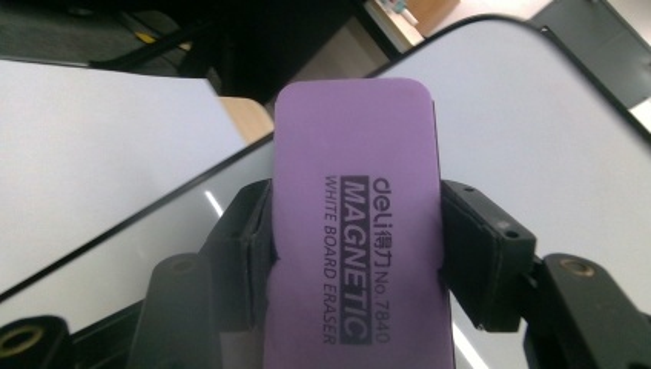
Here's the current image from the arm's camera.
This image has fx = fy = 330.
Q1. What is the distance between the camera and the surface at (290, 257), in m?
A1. 0.088 m, roughly.

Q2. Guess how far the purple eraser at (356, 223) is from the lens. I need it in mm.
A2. Roughly 88 mm.

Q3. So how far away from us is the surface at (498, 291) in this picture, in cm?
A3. The camera is 6.9 cm from the surface at (498, 291).

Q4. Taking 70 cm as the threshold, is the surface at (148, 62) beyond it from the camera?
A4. yes

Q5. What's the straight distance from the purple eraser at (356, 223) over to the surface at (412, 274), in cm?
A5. Estimated: 1.9 cm.

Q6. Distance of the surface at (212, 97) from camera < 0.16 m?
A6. no

